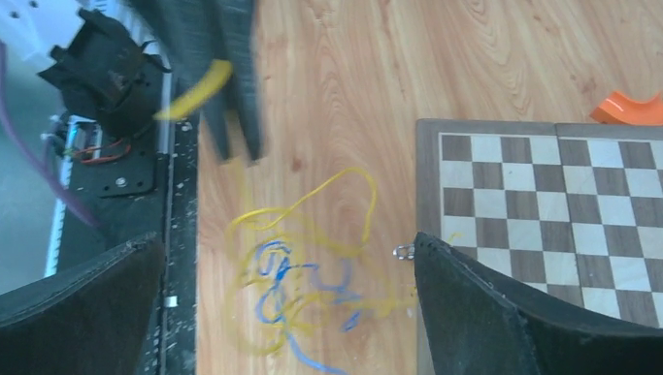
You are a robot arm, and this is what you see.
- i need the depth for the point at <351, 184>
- 0.464 meters from the camera.
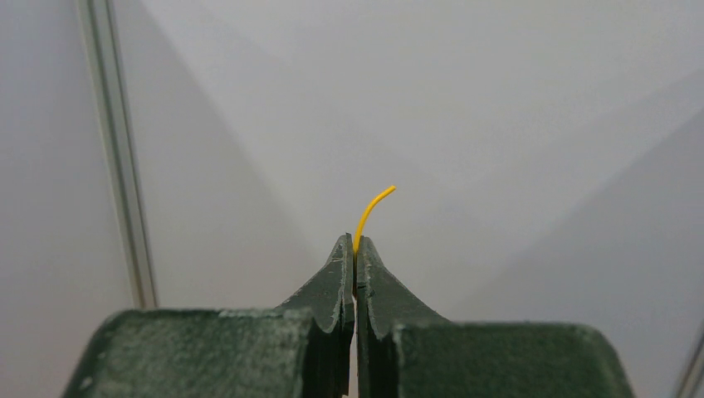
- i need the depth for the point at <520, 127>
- 0.621 meters from the camera.
